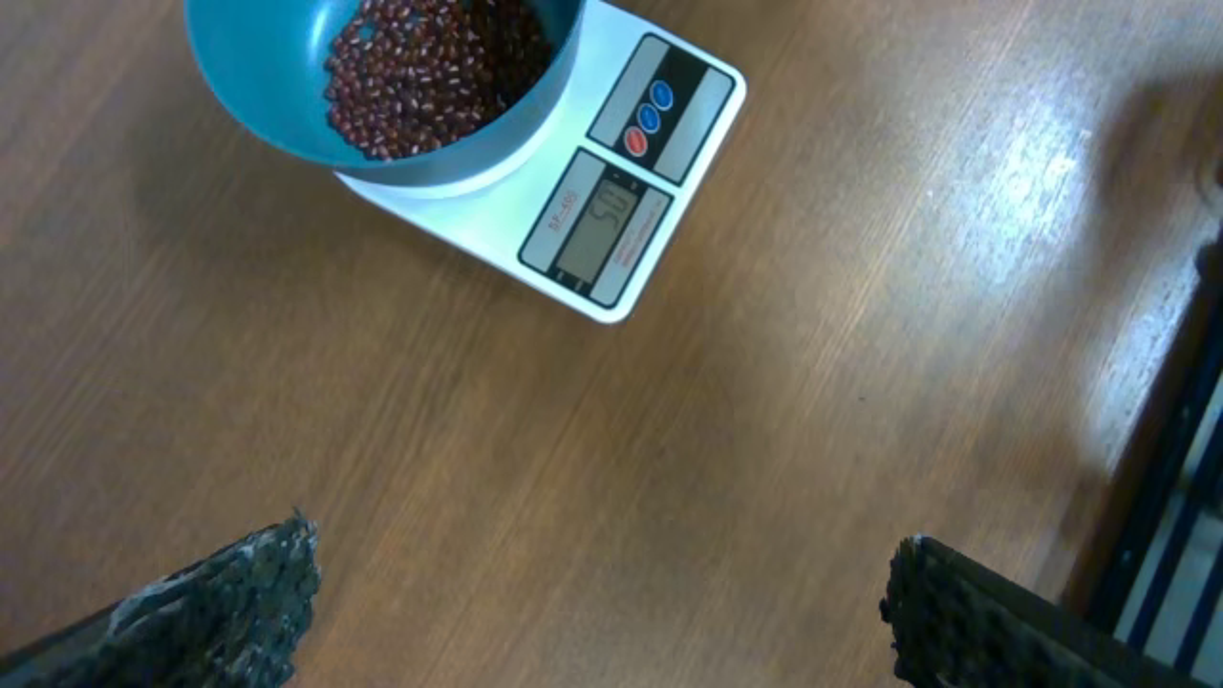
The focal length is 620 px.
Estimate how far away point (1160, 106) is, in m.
0.33
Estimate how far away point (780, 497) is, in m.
0.31
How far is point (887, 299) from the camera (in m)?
0.32
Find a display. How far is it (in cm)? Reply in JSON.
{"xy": [608, 211], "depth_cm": 31.7}
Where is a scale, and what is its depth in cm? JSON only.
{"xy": [566, 216], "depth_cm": 31.5}
